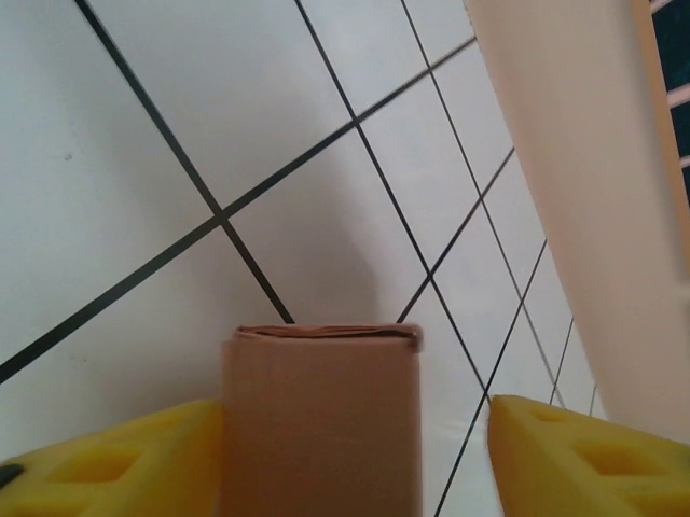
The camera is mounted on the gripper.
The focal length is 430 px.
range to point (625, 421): 52.8 centimetres
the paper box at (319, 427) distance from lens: 8.4 centimetres
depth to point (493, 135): 35.2 centimetres
